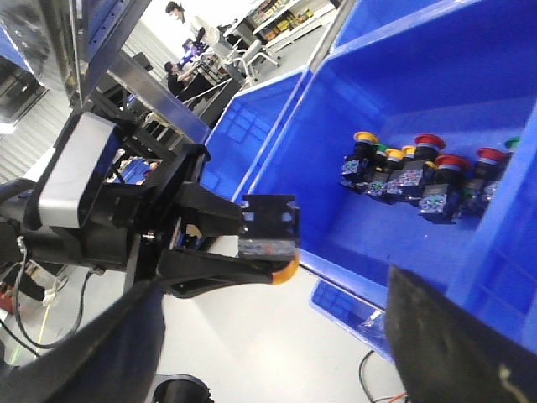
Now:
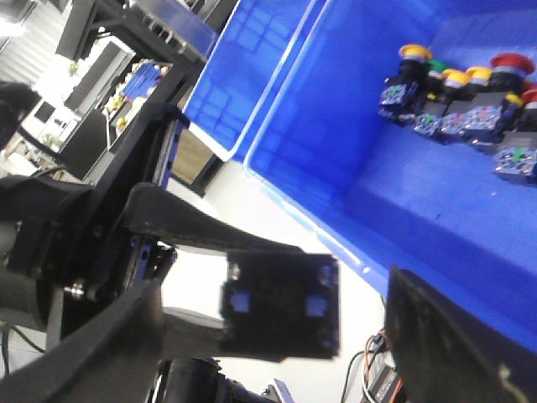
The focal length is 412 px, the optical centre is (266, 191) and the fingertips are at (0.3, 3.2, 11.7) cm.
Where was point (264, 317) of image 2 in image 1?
[261, 222]
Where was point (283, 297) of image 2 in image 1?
[270, 214]
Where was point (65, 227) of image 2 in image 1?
[145, 200]
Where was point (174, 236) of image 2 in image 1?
[205, 209]
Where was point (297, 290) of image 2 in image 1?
[277, 211]
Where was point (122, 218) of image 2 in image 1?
[174, 201]
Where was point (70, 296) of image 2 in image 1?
[145, 240]
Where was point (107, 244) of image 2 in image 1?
[163, 217]
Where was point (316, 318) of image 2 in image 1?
[286, 222]
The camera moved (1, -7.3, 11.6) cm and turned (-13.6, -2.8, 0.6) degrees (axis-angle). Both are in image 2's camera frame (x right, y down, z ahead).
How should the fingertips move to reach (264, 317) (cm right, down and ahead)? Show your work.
Same point in image 1: (261, 222)
Lens distortion: small
Corrected for the turn = (261, 222) rotated by (13.6, 2.8, -0.6) degrees = (281, 123)
Disparity in y = 123 − 317 = -194 px
Pixels from centre = 123 − 191 = -68 px
Depth = (focal length × move down − pixels from centre × move ahead) ÷ disparity = (412 × (-7.3) − (-68) × 11.6) ÷ (-194) = (-3007.6 − (-788.8)) ÷ (-194) = -2218.8 ÷ (-194) = 11.4 cm
Right of the camera = (x − centre x) × depth ÷ focal length = (264 − 266) × 11.4 ÷ 412 = -0.1 cm
Down from the camera = (y − centre y) × depth ÷ focal length = (317 − 191) × 11.4 ÷ 412 = 3.5 cm
From the fingertips = (right, down, depth) − fingertips = (-0.1, 3.5, 11.4) − (0.3, 3.2, 11.7) = (-0.4, 0.3, -0.3) cm
Between the fingers? yes
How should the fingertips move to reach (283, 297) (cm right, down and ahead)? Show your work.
Same point in image 1: (270, 214)
Lens distortion: small
Corrected for the turn = (270, 214) rotated by (13.6, 2.8, -0.6) degrees = (290, 115)
Disparity in y = 115 − 297 = -182 px
Pixels from centre = 115 − 191 = -76 px
Depth = (focal length × move down − pixels from centre × move ahead) ÷ disparity = (412 × (-7.3) − (-76) × 11.6) ÷ (-182) = (-3007.6 − (-881.6)) ÷ (-182) = -2126 ÷ (-182) = 11.7 cm
Right of the camera = (x − centre x) × depth ÷ focal length = (283 − 266) × 11.7 ÷ 412 = 0.5 cm
Down from the camera = (y − centre y) × depth ÷ focal length = (297 − 191) × 11.7 ÷ 412 = 3.0 cm
From the fingertips = (right, down, depth) − fingertips = (0.5, 3.0, 11.7) − (0.3, 3.2, 11.7) = (0.2, -0.2, 0.0) cm
Between the fingers? yes
